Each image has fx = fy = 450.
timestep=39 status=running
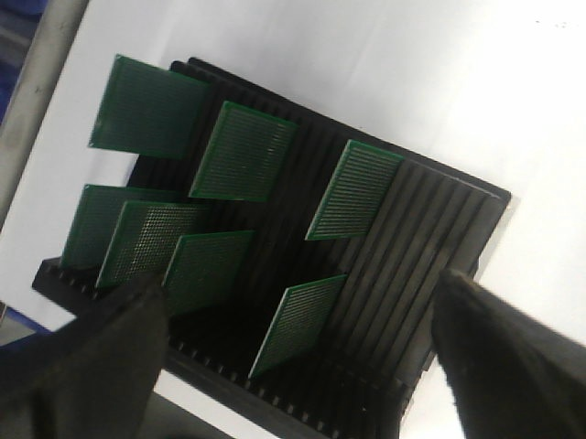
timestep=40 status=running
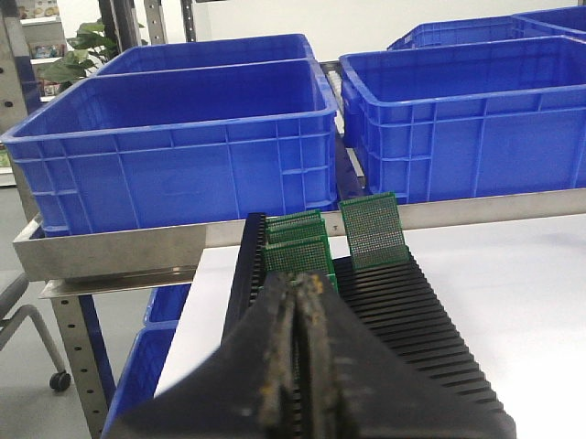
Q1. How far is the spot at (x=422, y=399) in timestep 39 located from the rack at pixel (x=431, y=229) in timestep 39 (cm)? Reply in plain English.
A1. Approximately 13.0 cm.

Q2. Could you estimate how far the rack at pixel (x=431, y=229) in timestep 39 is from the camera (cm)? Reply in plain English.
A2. 29.6 cm.

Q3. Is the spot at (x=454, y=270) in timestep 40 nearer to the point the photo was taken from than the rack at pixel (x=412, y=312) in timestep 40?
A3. No

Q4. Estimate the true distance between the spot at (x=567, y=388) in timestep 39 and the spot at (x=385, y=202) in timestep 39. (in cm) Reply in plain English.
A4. About 23.9 cm apart.

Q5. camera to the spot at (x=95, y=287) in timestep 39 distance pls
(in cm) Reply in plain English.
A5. That's 28.6 cm.

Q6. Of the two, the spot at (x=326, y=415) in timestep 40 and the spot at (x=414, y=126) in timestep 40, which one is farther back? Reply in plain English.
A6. I'd go with the spot at (x=414, y=126) in timestep 40.

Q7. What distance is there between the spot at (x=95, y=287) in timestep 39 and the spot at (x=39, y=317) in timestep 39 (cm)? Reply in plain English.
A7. That's roughly 16.0 cm.

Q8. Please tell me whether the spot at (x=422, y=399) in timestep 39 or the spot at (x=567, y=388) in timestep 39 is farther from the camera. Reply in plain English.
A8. The spot at (x=422, y=399) in timestep 39 sits farther back.

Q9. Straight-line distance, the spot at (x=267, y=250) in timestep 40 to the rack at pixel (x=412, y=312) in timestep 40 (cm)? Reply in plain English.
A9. It's about 14.3 cm.

